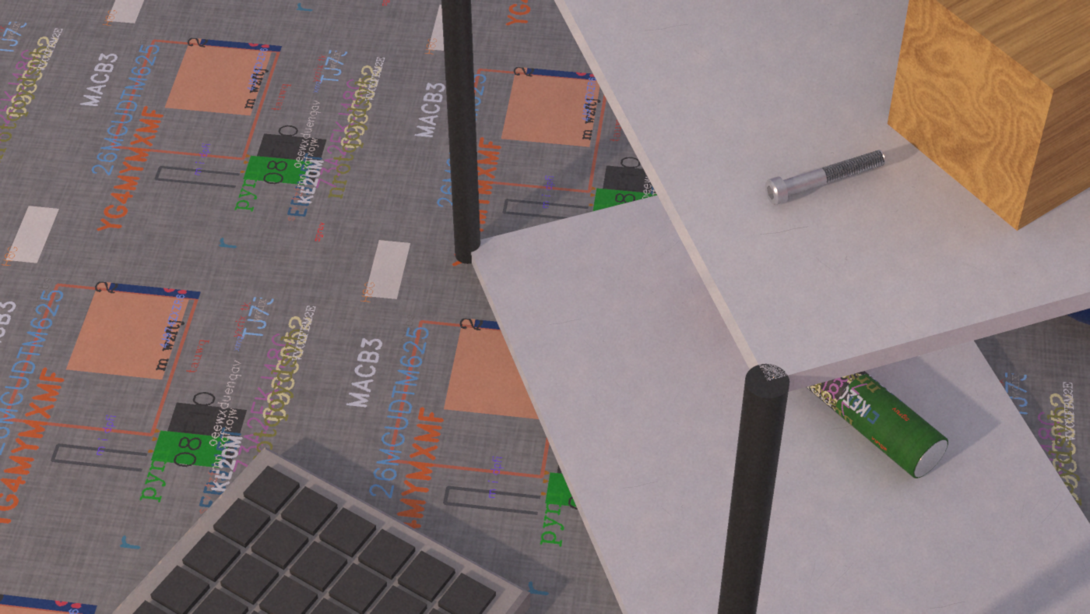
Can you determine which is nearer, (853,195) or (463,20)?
(853,195)

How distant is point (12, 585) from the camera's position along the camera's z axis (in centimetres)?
78.4

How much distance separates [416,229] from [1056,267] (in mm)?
410

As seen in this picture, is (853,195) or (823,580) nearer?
(853,195)

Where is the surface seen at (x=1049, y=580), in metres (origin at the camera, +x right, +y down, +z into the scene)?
(0.198, 0.107, 0.776)

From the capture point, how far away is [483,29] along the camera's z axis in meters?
1.00

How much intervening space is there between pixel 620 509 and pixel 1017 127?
30.4 cm

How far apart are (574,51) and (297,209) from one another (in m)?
0.17

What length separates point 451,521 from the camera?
2.638ft

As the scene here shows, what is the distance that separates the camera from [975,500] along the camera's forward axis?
80.1 cm

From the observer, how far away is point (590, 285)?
0.88 m

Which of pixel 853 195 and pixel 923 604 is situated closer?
pixel 853 195

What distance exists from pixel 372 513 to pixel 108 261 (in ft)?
0.65

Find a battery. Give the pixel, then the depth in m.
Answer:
(884, 421), 0.803 m

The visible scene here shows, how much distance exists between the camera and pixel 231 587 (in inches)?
30.05

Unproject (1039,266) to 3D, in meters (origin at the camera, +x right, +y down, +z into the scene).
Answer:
(0.139, -0.011, 0.555)

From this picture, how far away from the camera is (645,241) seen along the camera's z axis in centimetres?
89.5

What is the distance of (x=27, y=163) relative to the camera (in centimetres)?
93.9
